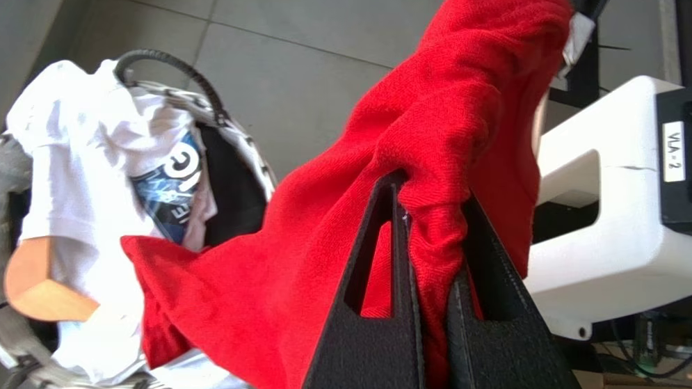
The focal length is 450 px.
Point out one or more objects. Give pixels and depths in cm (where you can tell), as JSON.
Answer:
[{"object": "white printed shirt", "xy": [74, 176], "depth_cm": 56.9}, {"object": "garment", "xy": [420, 126]}]

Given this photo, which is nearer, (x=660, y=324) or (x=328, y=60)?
(x=660, y=324)

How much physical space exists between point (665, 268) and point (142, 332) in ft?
1.619

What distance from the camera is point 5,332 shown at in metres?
0.519

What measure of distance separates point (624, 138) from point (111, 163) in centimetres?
54.1

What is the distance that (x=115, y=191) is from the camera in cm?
56.0

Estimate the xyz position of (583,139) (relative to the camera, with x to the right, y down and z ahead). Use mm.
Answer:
(190, -44, 346)

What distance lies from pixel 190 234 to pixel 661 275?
0.487m

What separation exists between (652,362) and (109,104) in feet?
2.308

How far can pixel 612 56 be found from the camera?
1214 millimetres

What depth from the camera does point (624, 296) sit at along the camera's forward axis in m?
0.328

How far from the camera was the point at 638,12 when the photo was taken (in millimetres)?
1282

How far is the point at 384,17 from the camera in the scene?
3.697ft

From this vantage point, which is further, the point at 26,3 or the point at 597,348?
the point at 26,3

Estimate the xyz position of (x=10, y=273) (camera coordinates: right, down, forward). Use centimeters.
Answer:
(-36.8, 8.8, 52.2)

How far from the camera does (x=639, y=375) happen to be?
0.500 m

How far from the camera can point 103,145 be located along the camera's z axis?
1.854ft

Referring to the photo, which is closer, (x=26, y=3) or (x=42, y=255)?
(x=42, y=255)
